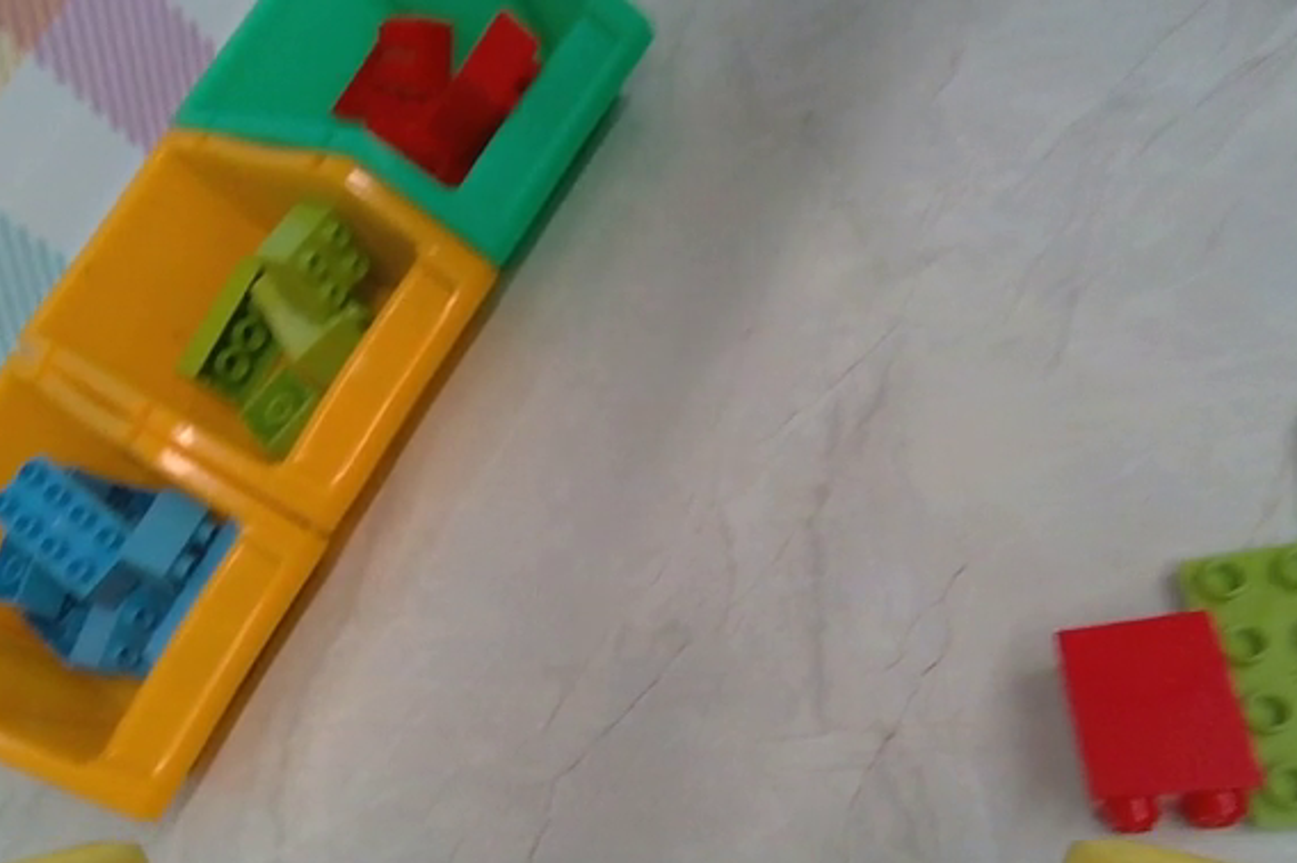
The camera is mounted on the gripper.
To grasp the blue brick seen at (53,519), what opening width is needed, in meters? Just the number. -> 0.030
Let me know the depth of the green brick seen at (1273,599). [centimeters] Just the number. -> 20.7
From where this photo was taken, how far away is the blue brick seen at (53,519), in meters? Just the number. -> 0.350
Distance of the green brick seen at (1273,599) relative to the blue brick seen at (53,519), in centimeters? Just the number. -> 39.9
